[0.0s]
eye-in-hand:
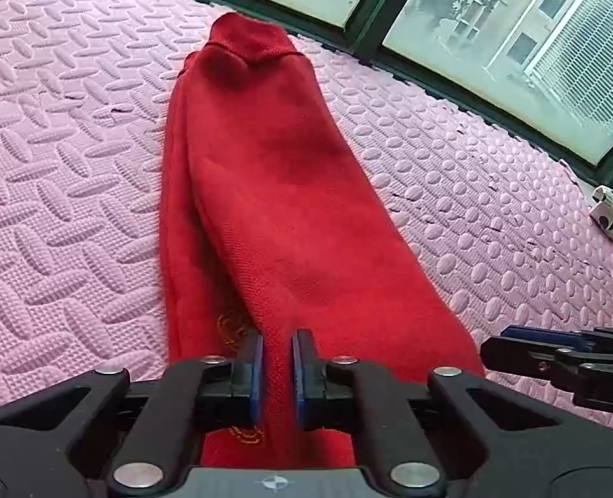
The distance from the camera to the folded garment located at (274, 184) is 0.263 m.
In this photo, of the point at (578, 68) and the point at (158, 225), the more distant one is the point at (578, 68).
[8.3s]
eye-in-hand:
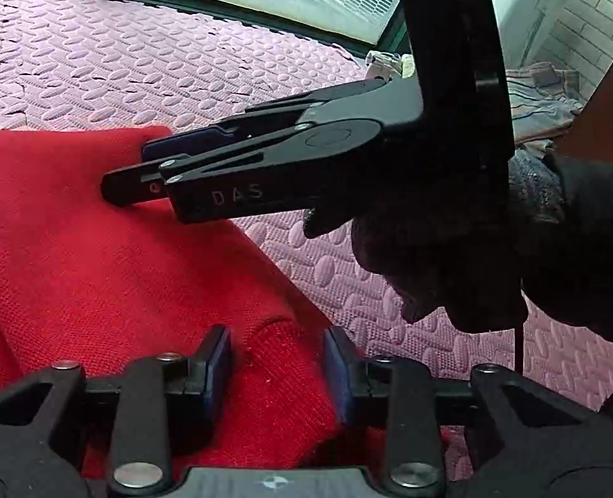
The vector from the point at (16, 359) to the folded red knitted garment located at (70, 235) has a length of 0.062 m.
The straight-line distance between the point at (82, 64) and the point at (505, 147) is 0.408 m.
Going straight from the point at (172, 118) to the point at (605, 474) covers 0.403 m.
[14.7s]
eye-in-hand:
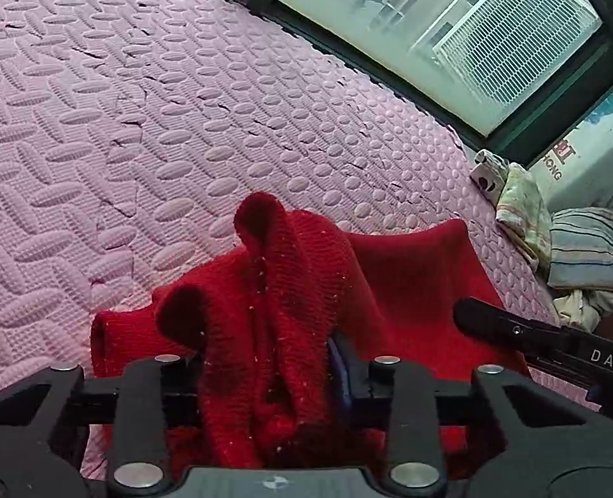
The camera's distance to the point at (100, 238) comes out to 0.246 m.
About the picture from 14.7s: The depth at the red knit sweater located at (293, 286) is 0.134 m.
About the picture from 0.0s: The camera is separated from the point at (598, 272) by 0.531 m.
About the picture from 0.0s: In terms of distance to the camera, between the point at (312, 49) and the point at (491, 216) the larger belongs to the point at (312, 49).
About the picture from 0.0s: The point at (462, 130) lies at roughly 0.609 m from the camera.
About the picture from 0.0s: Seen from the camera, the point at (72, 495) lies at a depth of 0.051 m.
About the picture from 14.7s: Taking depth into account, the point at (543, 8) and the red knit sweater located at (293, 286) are 0.885 m apart.
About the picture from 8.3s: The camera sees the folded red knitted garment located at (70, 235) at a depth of 0.175 m.
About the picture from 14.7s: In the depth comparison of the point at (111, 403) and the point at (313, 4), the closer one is the point at (111, 403).
